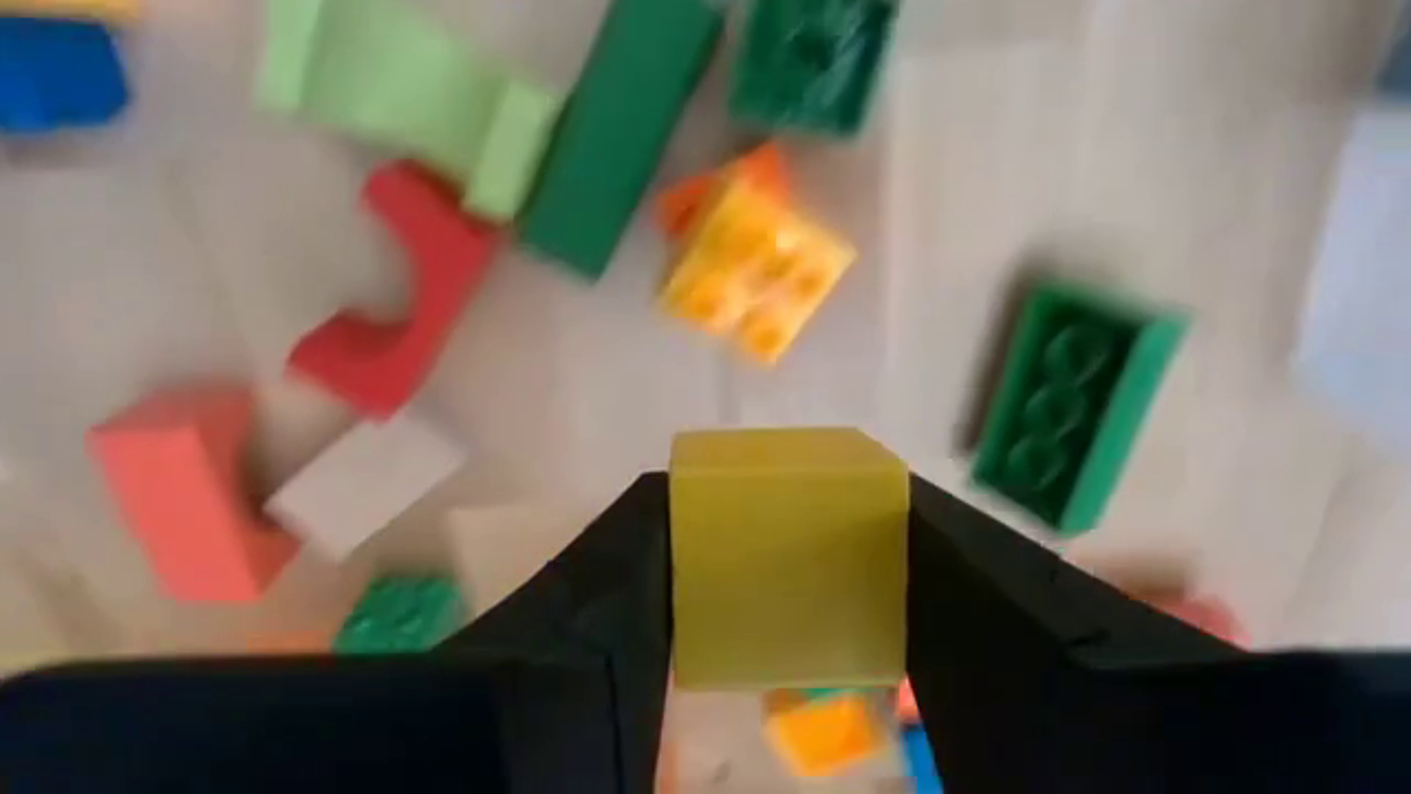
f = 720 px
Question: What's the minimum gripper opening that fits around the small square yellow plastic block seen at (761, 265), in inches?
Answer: 1.3 inches.

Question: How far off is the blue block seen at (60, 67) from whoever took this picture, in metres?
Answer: 0.166 metres.

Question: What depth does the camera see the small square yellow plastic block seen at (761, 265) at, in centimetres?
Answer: 15.7 centimetres.

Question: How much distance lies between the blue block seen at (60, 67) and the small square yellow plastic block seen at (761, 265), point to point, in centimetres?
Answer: 17.1 centimetres.

